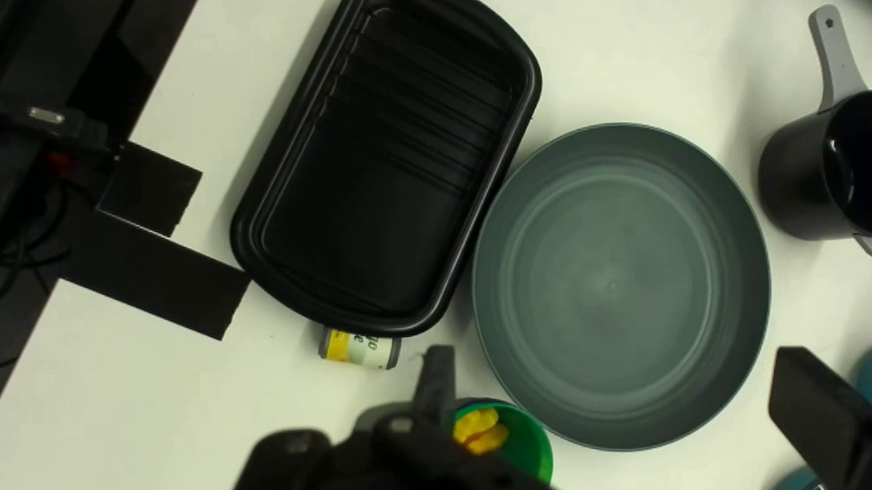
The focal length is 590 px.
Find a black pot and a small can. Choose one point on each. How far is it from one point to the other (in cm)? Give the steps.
Black pot: at (848, 168), depth ≈ 54.4 cm
Small can: at (361, 349), depth ≈ 40.6 cm
Offset across the image ≈ 44.5 cm
Depth offset = 54.4 − 40.6 = 13.8 cm
Total distance = √(offset across the image² + depth offset²) = √(44.5² + 13.8²) = 46.6 cm
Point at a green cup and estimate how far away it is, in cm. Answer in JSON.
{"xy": [533, 445], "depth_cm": 38.9}
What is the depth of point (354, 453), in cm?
11.4
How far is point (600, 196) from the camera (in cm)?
48.0
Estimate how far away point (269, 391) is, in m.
0.413
